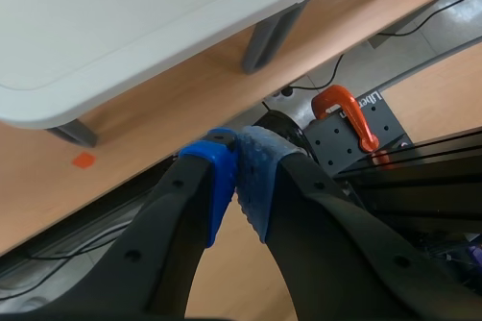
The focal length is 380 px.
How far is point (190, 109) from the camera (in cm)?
50.9
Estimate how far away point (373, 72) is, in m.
1.378
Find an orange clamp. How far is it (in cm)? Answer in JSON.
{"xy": [344, 100], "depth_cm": 48.9}
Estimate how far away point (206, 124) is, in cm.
50.7
